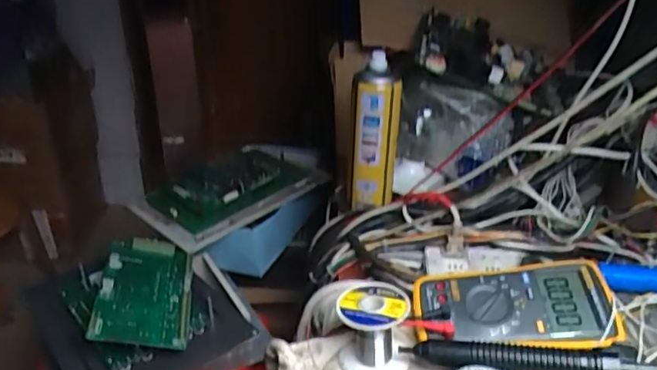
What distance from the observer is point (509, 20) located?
3.990 ft

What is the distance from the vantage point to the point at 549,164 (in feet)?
2.312

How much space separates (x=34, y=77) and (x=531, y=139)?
1.249 metres

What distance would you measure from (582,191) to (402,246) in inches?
10.77

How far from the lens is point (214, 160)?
40.73 inches

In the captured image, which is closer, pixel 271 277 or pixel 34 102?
pixel 271 277

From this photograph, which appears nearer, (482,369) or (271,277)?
(482,369)

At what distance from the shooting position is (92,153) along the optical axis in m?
1.768

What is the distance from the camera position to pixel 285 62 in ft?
4.630

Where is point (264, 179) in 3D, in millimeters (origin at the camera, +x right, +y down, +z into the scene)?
(-111, -10, 973)

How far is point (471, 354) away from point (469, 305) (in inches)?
2.22

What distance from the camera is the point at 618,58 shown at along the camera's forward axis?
66.4cm

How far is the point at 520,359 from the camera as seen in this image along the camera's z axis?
18.73 inches

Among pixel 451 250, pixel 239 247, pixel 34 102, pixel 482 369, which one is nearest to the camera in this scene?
pixel 482 369

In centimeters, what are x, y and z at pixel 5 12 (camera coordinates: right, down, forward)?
(-77.2, -41.1, 131.7)

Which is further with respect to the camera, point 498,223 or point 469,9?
point 469,9

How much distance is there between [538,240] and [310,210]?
0.436 metres

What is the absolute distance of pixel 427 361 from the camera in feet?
1.638

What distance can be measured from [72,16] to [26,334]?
87.5cm

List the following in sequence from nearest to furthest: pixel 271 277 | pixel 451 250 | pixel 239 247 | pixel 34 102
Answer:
pixel 451 250 < pixel 239 247 < pixel 271 277 < pixel 34 102

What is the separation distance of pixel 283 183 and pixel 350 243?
1.031 feet

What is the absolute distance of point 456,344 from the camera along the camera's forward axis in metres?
0.495

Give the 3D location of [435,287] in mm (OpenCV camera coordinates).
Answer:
(105, 100, 555)
